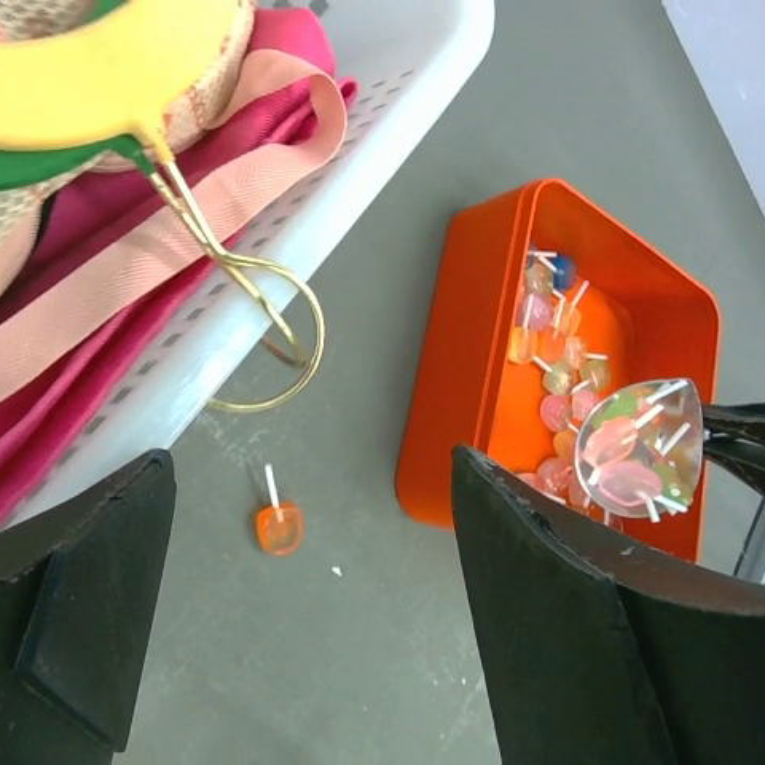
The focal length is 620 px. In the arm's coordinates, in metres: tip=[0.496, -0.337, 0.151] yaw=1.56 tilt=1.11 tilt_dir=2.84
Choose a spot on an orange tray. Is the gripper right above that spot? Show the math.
Orange tray: at (651, 317)
Going straight down, the gripper lands at: (157, 470)
Offset right in the picture ≈ 0.334 m
Offset up in the picture ≈ 0.107 m
Picture right, in the arm's axes = (cos(yaw), sin(yaw)) = (cos(1.56), sin(1.56)) = (0.011, 1.000)
Picture up, in the arm's axes = (-sin(yaw), cos(yaw)) = (-1.000, 0.011)
Move = offset right · picture right + offset up · picture up = 0.334 · (0.011, 1.000) + 0.107 · (-1.000, 0.011) = (-0.103, 0.335) m
Target = tip + move = (0.496, -0.337) + (-0.103, 0.335) = (0.393, -0.002) m
Distance to move = √((-0.103)² + 0.335²) = 0.350 m
Lined up (within 0.02 m)? 0.350 ≥ 0.02, so no
